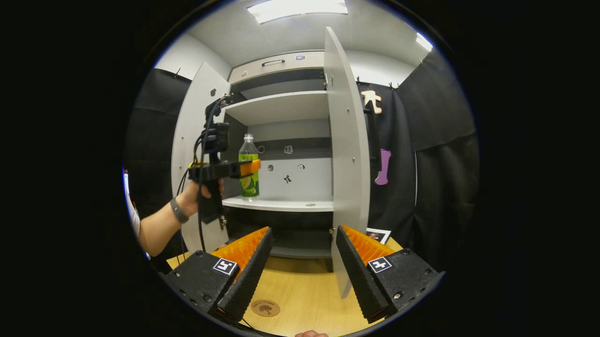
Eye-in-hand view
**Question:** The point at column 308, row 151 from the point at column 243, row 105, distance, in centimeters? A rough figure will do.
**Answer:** 44

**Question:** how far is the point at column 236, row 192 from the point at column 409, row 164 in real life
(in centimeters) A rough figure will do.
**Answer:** 117

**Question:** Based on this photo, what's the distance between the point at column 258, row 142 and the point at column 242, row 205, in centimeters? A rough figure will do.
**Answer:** 47

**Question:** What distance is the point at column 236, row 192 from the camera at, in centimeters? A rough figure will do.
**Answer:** 74

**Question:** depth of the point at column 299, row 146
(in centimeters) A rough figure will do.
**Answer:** 77

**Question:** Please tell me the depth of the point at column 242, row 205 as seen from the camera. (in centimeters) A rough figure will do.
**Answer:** 53

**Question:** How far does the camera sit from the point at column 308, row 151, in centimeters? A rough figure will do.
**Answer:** 77

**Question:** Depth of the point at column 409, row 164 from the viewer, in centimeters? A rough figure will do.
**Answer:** 78

